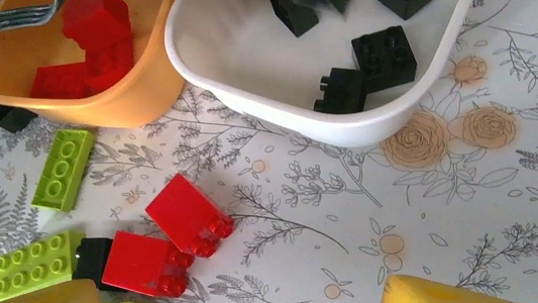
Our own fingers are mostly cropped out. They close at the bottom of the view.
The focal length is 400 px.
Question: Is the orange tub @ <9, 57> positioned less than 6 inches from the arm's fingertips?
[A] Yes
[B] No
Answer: [B]

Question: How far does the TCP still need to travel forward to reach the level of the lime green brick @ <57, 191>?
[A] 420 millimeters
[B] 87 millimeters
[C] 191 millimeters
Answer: [C]

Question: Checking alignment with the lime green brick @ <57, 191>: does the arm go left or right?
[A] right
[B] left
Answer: [B]

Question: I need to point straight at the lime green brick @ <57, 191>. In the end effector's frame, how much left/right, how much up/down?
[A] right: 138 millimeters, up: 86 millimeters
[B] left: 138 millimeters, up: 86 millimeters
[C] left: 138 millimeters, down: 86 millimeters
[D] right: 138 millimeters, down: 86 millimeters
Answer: [C]

